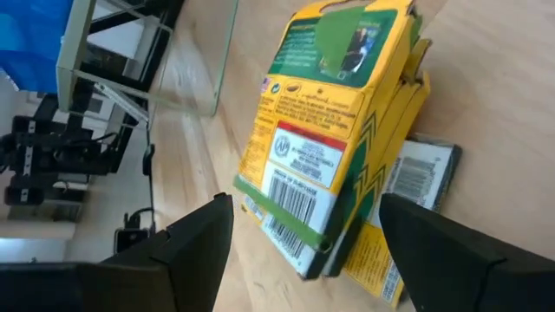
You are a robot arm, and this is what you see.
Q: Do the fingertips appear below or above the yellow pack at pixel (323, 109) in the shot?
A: below
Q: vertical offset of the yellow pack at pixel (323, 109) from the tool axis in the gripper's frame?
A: up 0.034 m
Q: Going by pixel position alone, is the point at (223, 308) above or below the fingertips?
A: below
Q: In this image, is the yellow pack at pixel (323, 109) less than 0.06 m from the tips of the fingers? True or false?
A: true
